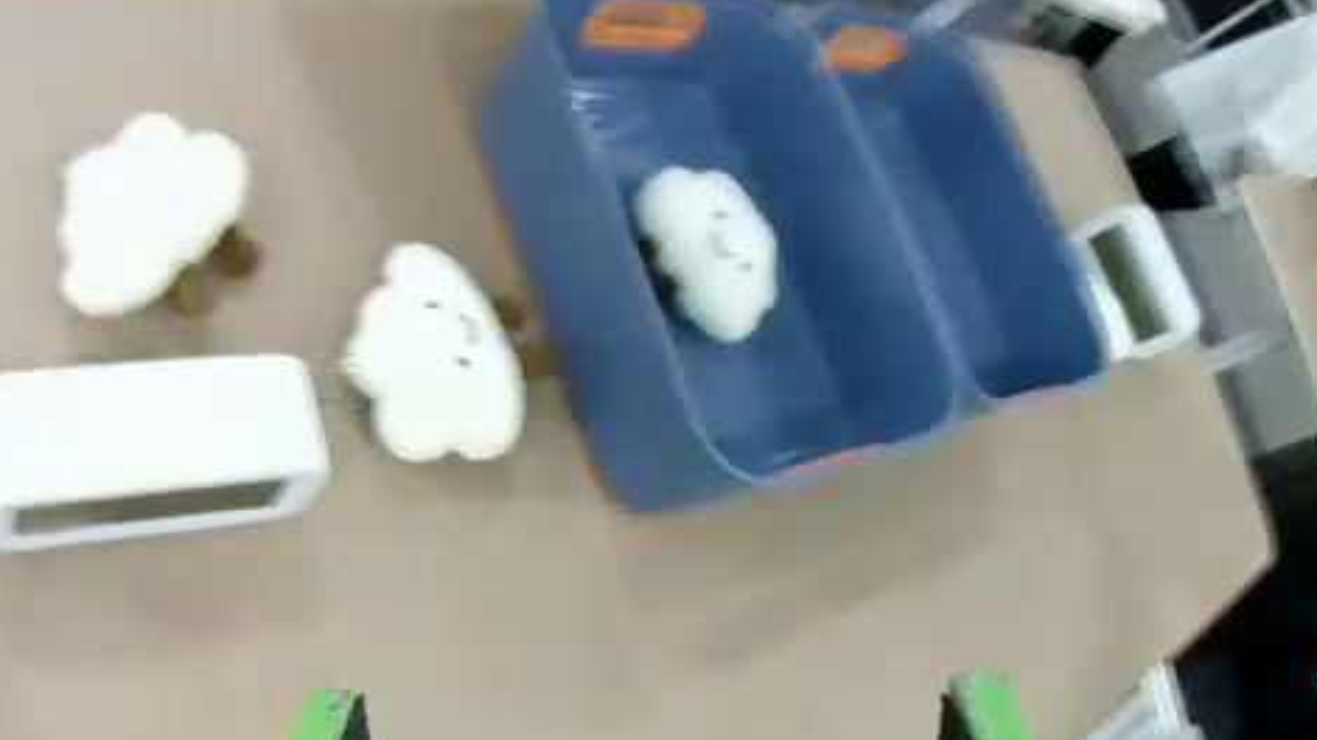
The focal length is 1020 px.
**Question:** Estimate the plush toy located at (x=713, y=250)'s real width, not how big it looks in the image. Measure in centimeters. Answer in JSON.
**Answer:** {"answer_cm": 6}

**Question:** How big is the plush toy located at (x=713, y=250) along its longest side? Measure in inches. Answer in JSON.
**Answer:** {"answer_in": 4}

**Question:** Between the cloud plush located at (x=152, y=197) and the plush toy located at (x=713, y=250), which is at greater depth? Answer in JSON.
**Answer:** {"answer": "plush toy"}

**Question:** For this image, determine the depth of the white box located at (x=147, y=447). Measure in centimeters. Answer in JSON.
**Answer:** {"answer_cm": 32}

